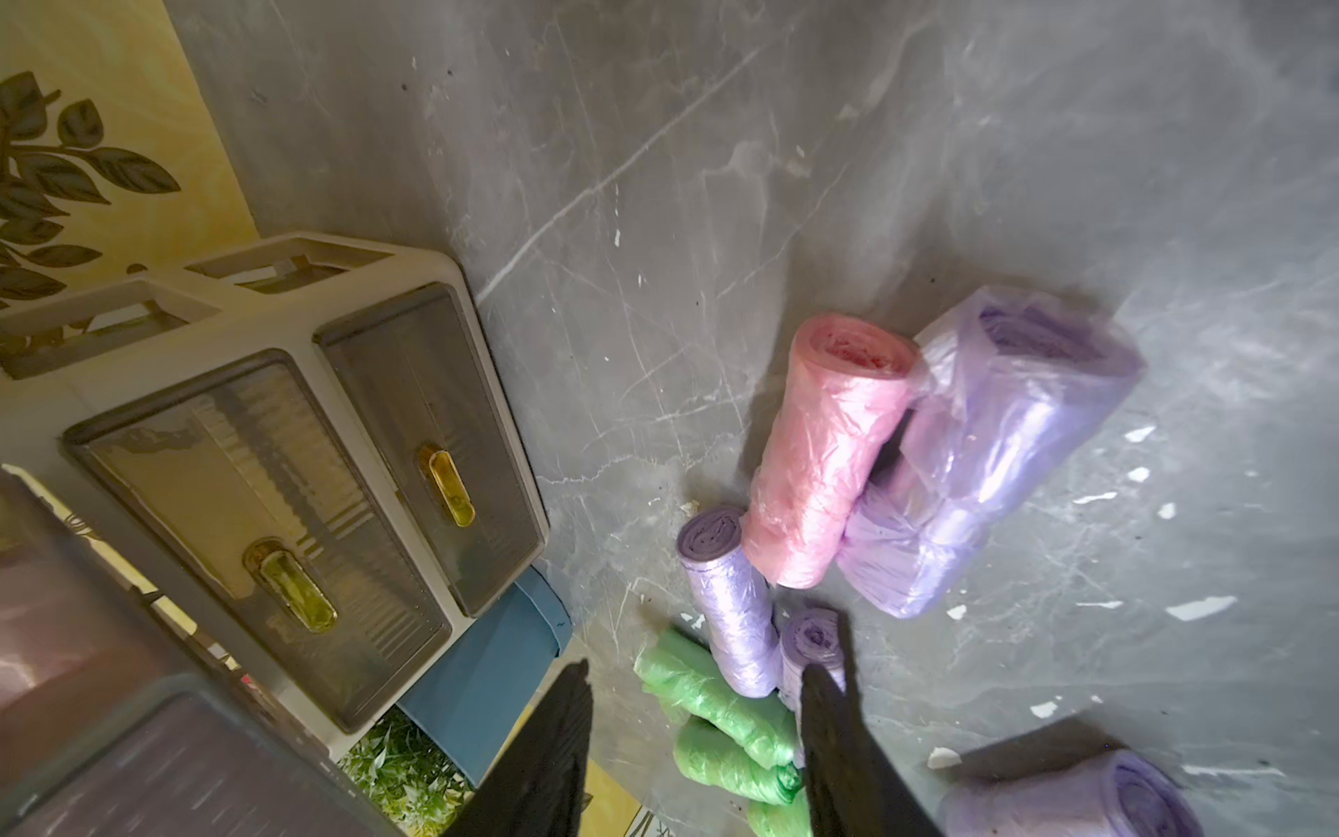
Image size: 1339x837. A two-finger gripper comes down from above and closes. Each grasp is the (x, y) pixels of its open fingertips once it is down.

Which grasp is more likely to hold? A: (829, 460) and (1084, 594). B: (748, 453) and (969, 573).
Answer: B

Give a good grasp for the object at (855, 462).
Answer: [[766, 386], [1024, 511]]

